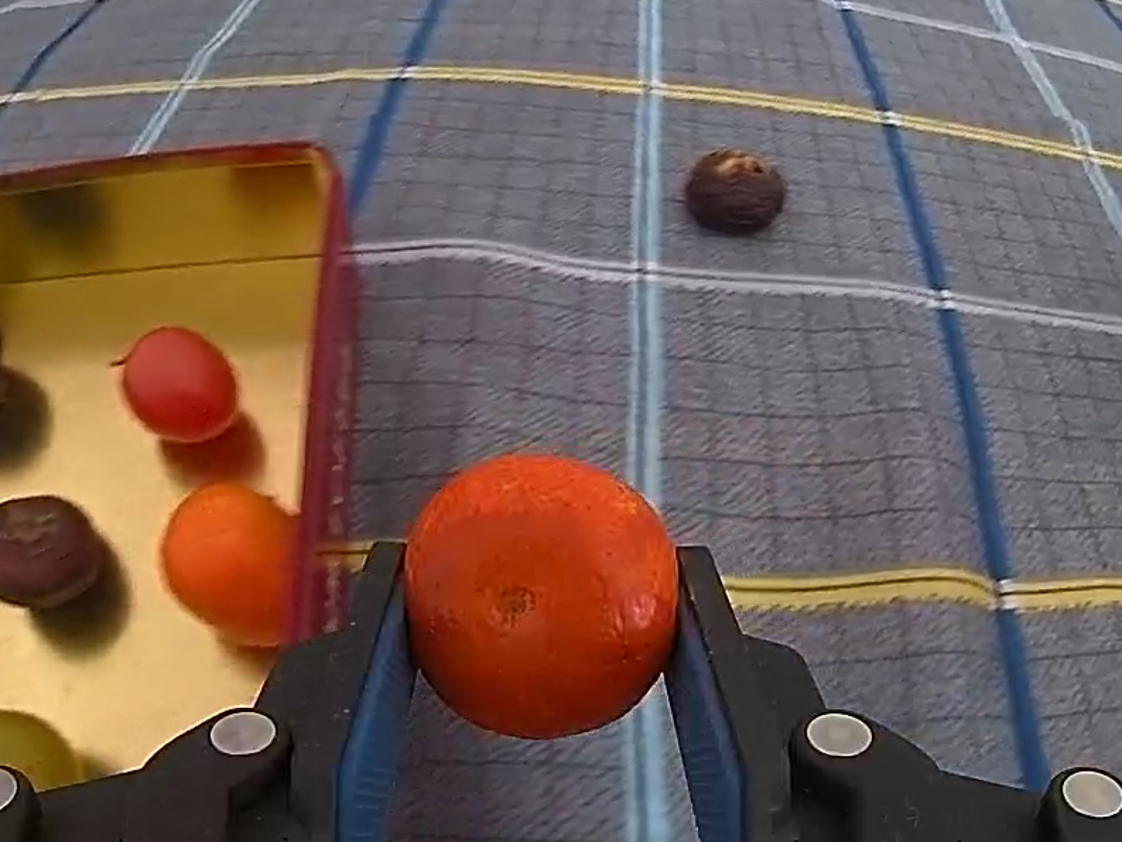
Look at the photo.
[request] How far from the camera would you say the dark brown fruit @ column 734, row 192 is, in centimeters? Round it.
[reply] 28 centimeters
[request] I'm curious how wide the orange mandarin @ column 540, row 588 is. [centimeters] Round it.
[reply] 3 centimeters
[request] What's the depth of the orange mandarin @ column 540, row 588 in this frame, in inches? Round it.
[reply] 4 inches
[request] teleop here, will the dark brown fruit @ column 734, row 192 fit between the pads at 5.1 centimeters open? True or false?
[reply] true
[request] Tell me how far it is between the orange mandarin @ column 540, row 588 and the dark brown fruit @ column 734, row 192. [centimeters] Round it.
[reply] 21 centimeters
